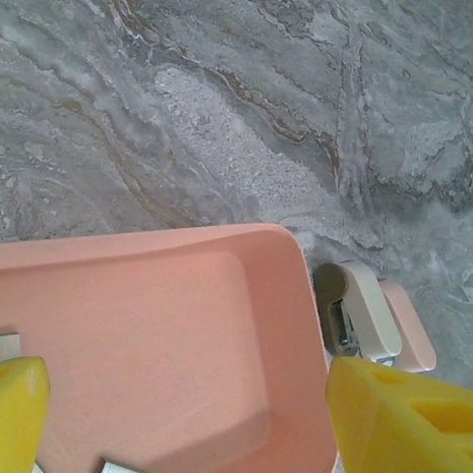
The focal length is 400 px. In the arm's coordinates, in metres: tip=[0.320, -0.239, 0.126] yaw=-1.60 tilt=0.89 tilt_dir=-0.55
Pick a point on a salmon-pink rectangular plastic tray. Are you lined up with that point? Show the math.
Salmon-pink rectangular plastic tray: pixel (178, 338)
Where the gripper would land if lowered vertically: (65, 364)
Gap right in the image: about 0.060 m
Gap up in the image: about 0.012 m
Image right, in the arm's axes = (cos(yaw), sin(yaw)) = (cos(-1.60), sin(-1.60)) = (-0.029, -1.000)
Image up, in the arm's axes = (-sin(yaw), cos(yaw)) = (1.000, -0.029)
Move = gap right * image right + gap up * image up = 0.060 * (-0.029, -1.000) + 0.012 * (1.000, -0.029) = (0.010, -0.060) m
New position = tip + move = (0.320, -0.239) + (0.010, -0.060) = (0.330, -0.299) m
Distance to move = sqrt(0.010^2 + (-0.060)^2) = 0.061 m
Lined up (within 0.02 m)? 0.061 >= 0.02, so no
